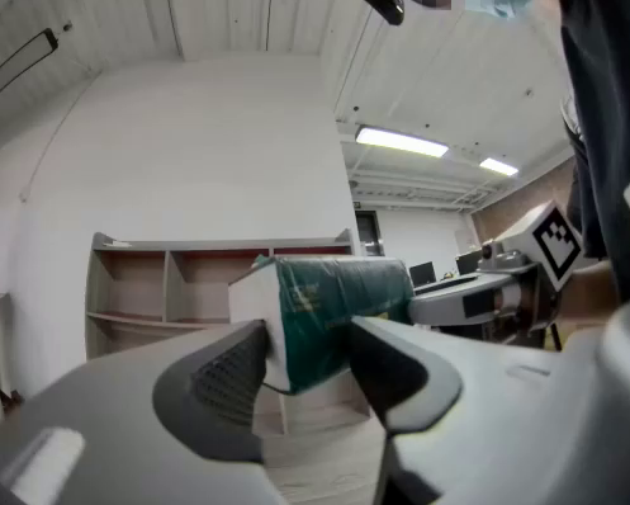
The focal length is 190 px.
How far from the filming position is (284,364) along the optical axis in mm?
88

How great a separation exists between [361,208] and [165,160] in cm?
340.4

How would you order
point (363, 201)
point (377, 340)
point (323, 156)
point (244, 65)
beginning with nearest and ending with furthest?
point (377, 340) → point (323, 156) → point (244, 65) → point (363, 201)

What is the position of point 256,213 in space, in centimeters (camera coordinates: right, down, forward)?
(-22.2, -14.5, 69.5)

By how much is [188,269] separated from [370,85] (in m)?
2.109

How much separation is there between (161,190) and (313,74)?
1261 mm

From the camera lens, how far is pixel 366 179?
2.864 m

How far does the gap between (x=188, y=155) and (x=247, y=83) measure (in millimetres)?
660

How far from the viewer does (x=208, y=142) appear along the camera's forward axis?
0.721 metres

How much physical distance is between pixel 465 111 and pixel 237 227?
2825 mm

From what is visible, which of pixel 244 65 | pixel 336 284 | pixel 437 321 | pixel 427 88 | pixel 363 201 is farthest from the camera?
pixel 363 201

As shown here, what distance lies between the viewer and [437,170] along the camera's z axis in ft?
9.332

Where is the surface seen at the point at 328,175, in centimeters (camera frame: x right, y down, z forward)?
(6.4, -34.2, 80.7)

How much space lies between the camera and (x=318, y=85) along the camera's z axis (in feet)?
3.227

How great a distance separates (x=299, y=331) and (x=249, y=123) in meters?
1.024

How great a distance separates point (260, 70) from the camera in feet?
3.035

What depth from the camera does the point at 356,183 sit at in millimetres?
2956

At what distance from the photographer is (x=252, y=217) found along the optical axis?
2.258 feet

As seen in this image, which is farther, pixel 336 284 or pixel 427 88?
pixel 427 88

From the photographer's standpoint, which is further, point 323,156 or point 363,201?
point 363,201

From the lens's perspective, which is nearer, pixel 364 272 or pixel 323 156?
pixel 364 272

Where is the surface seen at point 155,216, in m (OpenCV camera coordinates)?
(-0.625, -0.126, 0.601)

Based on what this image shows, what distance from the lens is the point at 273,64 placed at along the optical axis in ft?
3.187
